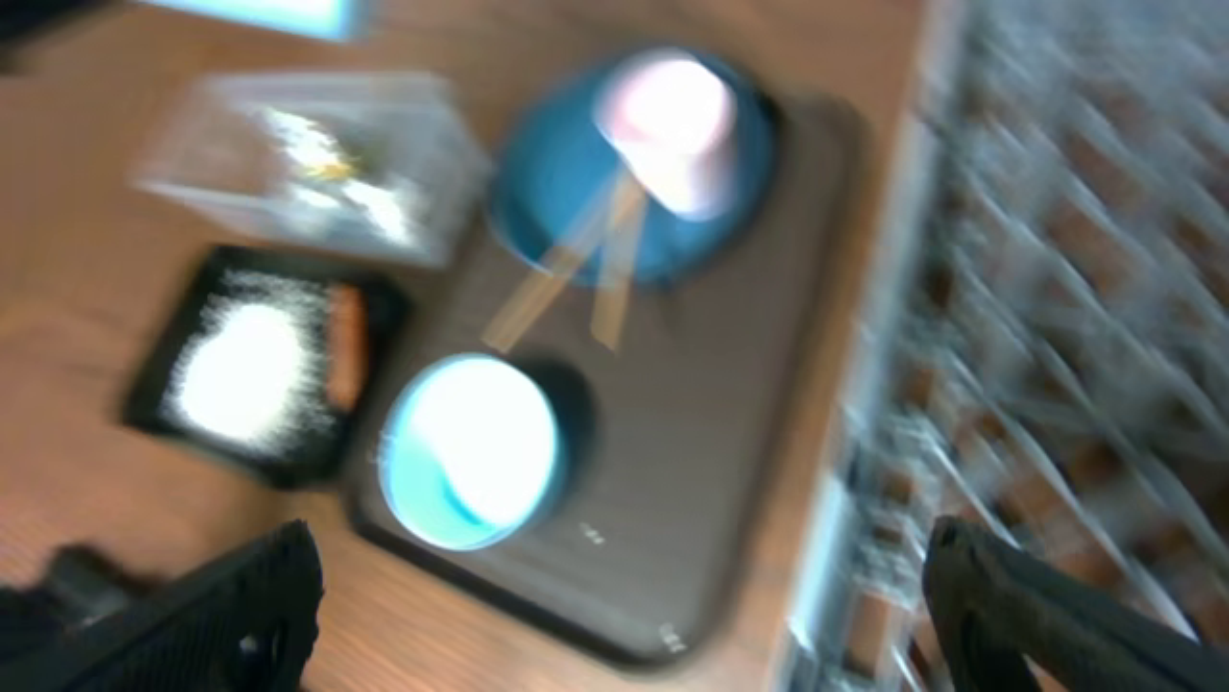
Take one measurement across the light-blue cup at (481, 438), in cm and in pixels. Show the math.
Physical size ≈ 12.3 cm
Opposite edges: (399, 521), (535, 385)
Size in the image = √((535 - 399)² + (521 - 385)²) = 192 px
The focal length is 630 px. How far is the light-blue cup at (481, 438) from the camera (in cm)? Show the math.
Distance = focal length · physical size / size in the image = 630 · 12.3 / 192 = 40.4 cm
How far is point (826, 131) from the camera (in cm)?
44.5
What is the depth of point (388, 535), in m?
0.451
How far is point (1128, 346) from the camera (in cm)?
31.8
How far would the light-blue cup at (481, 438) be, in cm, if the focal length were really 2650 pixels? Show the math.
Distance = focal length · physical size / size in the image = 2650 · 12.3 / 192 = 169.8 cm
